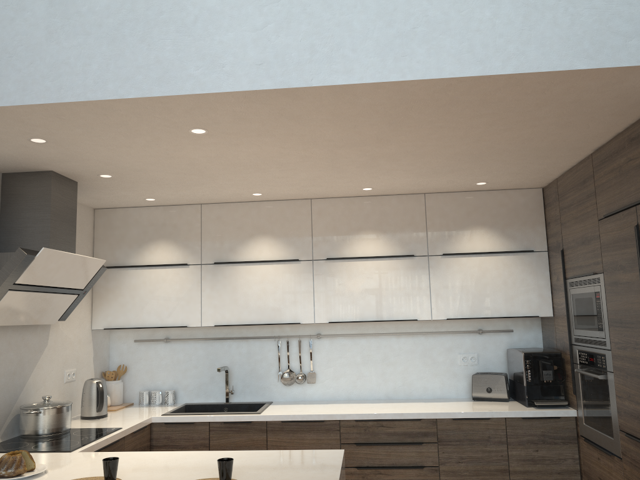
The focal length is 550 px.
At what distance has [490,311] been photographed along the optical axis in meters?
4.02

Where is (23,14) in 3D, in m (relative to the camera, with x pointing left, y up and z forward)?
(1.24, 0.95, 2.32)

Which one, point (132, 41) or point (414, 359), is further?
point (414, 359)

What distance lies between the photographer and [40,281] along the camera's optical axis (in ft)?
10.3

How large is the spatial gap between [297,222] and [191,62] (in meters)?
2.11

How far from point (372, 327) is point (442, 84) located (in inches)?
101

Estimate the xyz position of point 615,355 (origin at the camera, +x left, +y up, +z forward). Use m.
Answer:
(-1.60, -0.62, 3.00)

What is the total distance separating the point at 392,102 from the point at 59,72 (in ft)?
4.54

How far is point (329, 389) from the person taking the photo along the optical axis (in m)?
4.35

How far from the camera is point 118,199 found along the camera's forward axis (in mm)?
4061

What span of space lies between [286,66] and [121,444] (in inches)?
99.4

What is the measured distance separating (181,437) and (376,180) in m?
2.21

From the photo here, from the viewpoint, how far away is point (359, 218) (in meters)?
4.19

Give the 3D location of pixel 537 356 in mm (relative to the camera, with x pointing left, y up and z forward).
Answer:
(-1492, -801, 3808)

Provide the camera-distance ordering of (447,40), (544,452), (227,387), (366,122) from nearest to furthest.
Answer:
(447,40) → (366,122) → (544,452) → (227,387)

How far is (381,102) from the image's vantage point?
2.35 metres

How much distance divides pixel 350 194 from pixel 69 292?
6.69 ft

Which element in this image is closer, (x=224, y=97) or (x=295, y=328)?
(x=224, y=97)

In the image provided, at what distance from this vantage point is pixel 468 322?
433 centimetres

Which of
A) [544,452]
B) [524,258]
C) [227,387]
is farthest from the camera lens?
[227,387]

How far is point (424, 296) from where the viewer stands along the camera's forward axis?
407cm

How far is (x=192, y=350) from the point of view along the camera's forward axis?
449cm
